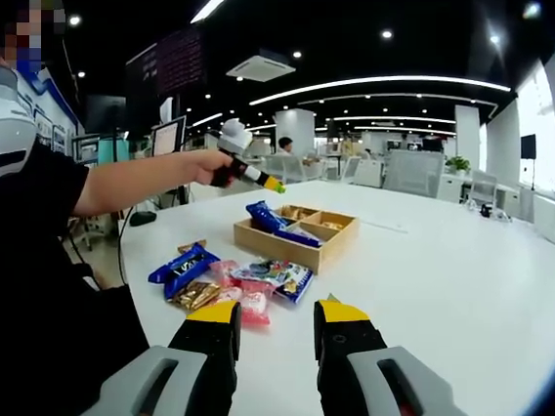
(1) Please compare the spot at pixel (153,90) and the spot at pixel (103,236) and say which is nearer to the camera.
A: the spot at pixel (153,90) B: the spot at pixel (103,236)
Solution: A
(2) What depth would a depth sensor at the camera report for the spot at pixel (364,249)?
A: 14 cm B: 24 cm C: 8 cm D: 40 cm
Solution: D
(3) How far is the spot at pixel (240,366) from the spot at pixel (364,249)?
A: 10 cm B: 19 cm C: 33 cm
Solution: C
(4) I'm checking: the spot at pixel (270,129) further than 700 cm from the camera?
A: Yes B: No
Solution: B
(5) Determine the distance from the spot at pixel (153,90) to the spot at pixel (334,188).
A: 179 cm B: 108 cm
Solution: B
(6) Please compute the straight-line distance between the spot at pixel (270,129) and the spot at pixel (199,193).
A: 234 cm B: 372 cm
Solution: B
